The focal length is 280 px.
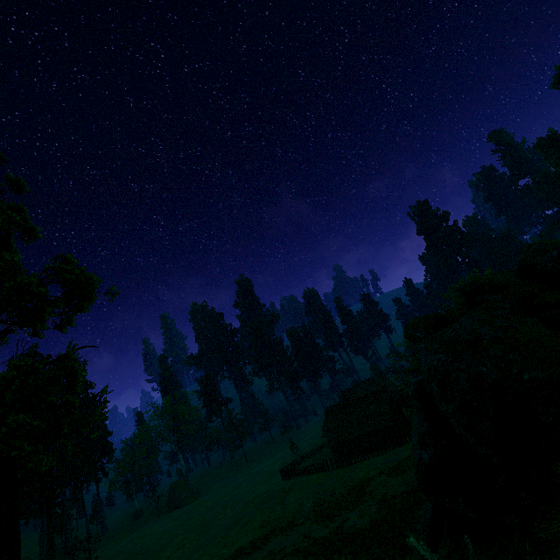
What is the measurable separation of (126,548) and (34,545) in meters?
46.5

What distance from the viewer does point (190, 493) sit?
63.9 meters

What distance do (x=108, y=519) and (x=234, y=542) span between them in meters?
73.1

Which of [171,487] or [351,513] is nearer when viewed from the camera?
[351,513]

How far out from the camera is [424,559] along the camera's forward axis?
4848 mm

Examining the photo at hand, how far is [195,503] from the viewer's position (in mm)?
58500

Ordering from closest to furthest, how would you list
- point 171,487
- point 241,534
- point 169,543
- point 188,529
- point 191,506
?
point 241,534, point 169,543, point 188,529, point 191,506, point 171,487

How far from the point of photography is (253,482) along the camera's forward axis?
186 ft

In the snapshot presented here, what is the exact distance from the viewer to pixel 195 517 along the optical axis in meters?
48.4

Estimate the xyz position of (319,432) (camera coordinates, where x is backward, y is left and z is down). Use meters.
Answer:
(-72.50, -10.31, 39.54)

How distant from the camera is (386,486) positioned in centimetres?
2775

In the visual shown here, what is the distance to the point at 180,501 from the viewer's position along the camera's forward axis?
6206 centimetres

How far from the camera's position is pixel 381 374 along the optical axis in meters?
72.8

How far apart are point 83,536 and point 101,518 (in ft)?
41.8

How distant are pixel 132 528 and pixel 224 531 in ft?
139

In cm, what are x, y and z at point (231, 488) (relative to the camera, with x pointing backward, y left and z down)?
(-5953, 1032, 4437)

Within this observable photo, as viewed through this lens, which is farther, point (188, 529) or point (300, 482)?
point (188, 529)

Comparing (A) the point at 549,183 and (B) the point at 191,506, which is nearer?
(B) the point at 191,506

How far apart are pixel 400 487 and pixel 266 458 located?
5503cm

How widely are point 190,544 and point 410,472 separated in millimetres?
31162

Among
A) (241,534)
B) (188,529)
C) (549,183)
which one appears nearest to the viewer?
(241,534)

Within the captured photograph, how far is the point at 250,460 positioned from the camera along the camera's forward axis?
73688 mm

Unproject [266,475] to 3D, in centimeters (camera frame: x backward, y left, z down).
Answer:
(-5728, 277, 4001)
